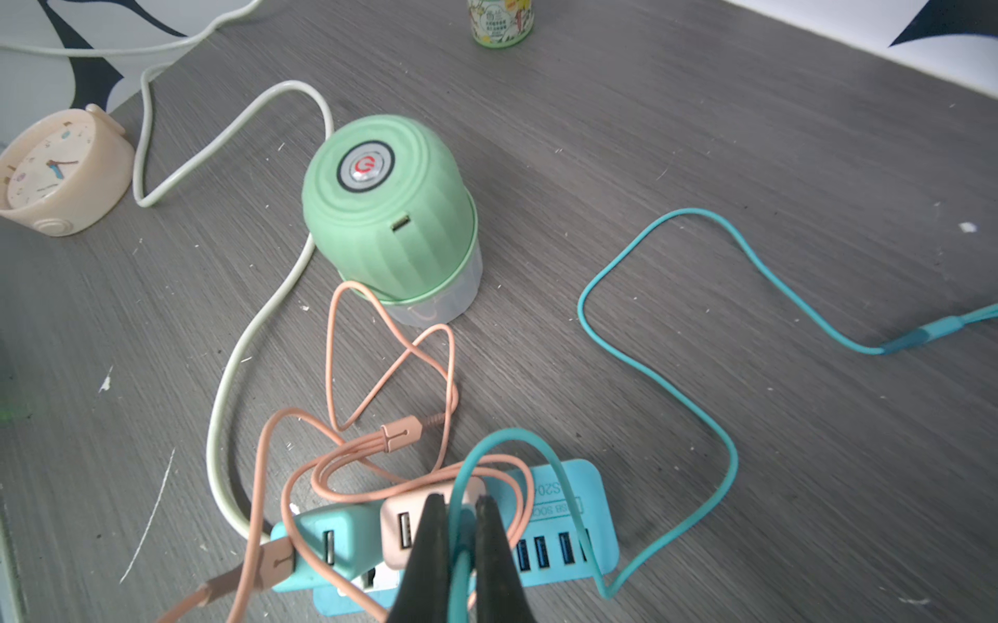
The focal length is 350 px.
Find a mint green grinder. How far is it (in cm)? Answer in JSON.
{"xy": [386, 198], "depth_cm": 15.5}
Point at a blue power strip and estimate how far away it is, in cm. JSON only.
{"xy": [549, 550], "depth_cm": 16.9}
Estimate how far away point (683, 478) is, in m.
0.20
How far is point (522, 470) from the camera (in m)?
0.18
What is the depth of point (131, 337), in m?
0.30
